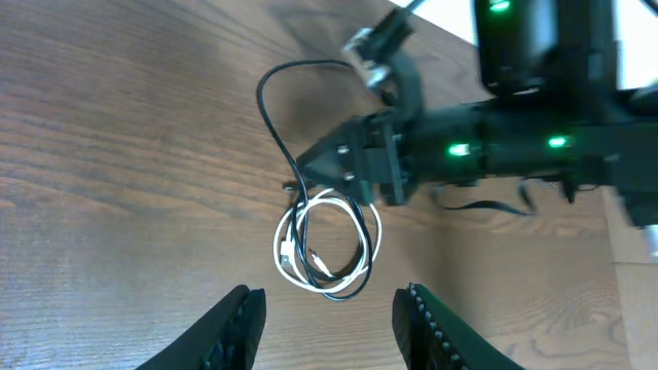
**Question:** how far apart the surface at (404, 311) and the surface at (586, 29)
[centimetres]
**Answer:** 18.3 centimeters.

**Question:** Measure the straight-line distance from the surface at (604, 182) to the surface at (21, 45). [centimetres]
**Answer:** 41.9 centimeters.

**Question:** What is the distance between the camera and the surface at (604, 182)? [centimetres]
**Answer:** 17.7 centimeters.

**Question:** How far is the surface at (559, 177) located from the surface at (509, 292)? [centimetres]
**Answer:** 41.8 centimeters.

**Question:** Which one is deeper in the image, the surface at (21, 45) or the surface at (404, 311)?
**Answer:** The surface at (21, 45).

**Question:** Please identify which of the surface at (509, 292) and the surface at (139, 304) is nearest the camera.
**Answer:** The surface at (139, 304).

